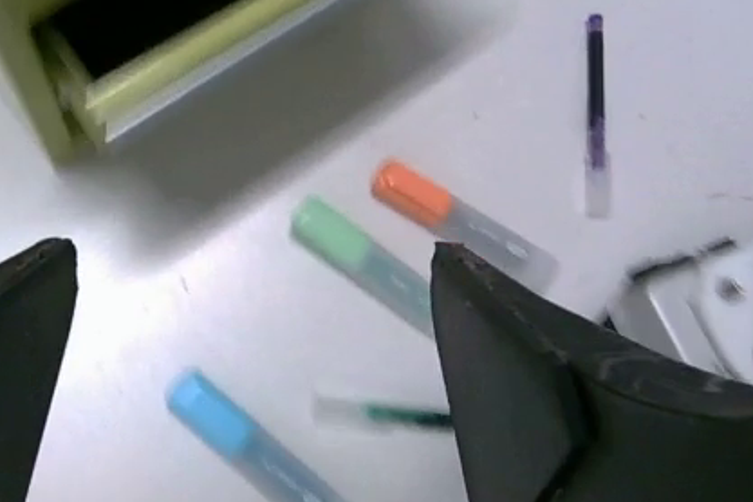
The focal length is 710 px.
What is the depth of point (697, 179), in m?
0.450
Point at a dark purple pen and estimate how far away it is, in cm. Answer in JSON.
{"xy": [596, 69], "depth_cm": 46.2}
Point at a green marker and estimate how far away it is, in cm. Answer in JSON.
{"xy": [322, 228], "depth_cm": 39.4}
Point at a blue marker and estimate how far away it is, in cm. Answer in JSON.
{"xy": [213, 418], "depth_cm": 35.6}
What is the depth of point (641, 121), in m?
0.459
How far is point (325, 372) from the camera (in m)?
0.386
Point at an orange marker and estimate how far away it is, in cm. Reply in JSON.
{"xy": [403, 188], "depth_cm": 40.7}
